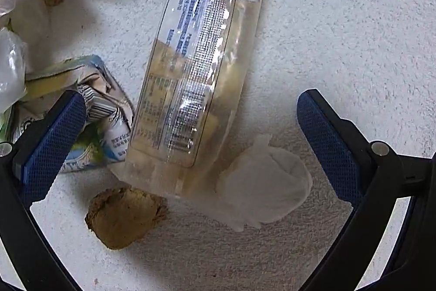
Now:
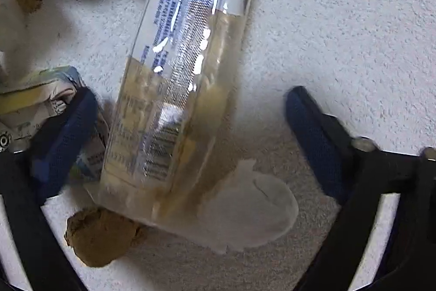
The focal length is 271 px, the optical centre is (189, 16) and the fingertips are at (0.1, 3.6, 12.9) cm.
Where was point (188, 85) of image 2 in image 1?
[210, 64]
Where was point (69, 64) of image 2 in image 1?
[93, 53]
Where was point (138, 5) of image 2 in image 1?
out of view
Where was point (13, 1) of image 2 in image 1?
out of view
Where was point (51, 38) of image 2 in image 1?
[74, 30]
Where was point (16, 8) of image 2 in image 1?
[40, 1]
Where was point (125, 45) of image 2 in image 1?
[147, 34]
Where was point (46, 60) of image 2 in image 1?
[69, 51]
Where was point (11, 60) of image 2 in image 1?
[34, 52]
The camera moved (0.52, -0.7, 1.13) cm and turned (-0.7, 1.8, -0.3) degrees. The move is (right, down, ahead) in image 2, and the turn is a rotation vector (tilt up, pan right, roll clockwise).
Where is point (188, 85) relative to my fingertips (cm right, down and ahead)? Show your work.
Match in image 1: (210, 64)
Lens distortion: small
Corrected for the turn = (210, 64) rotated by (0.7, -1.8, 0.3) degrees = (201, 61)
Parallax in y = 61 - 85 = -24 px
Pixels from centre = 61 - 16 = 45 px
Depth = (focal length * move down - pixels from centre * move ahead) / parallax = (271 * (-0.7) - 45 * 1.13) / (-24) = (-189.7 - 50.85) / (-24) = -240.55 / (-24) = 10.0 cm
Right of the camera = (x - centre x) * depth / focal length = (188 - 189) * 10.0 / 271 = 0.0 cm
Down from the camera = (y - centre y) * depth / focal length = (85 - 16) * 10.0 / 271 = 2.5 cm
Offset = (right, down, depth) - fingertips = (0.0, 2.5, 10.0) - (0.1, 3.6, 12.9) = (-0.1, -1.1, -2.9) cm
Would the fingertips close on that exact spot? maybe
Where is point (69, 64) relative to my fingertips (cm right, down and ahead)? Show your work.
Match in image 1: (93, 53)
Lens distortion: too large to triangulate
Estimated depth: about 13.5 cm
Right of the camera: about -6.5 cm
Down from the camera: about 2.6 cm
Offset = (right, down, depth) - fingertips = (-6.5, 2.6, 13.5) - (0.1, 3.6, 12.9) = (-6.6, -1.0, 0.6) cm
Would the fingertips close on that exact spot? no
